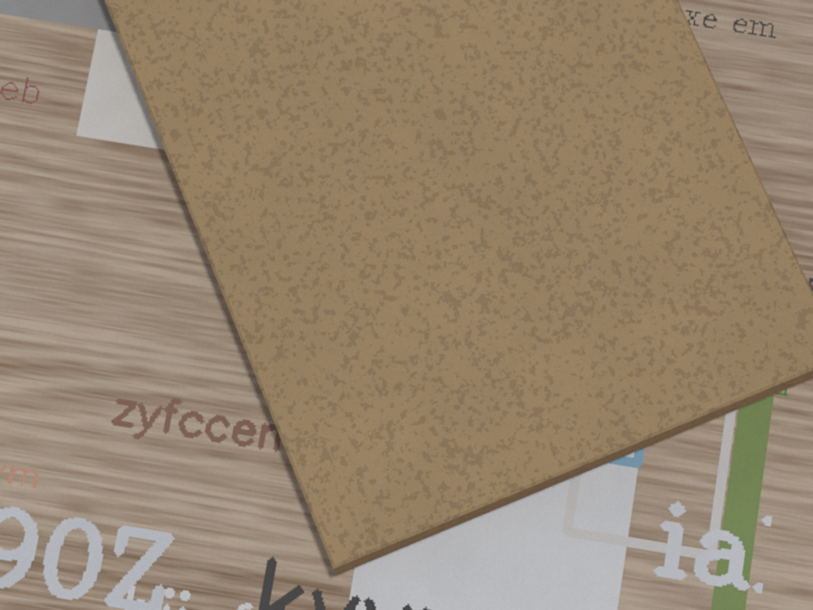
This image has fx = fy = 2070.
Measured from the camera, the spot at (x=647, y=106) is 565 mm away.
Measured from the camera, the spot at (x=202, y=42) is 569 mm away.
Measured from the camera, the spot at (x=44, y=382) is 579 mm away.
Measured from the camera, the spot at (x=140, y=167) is 591 mm away.
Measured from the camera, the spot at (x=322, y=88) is 567 mm away.
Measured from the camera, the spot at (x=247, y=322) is 554 mm away.
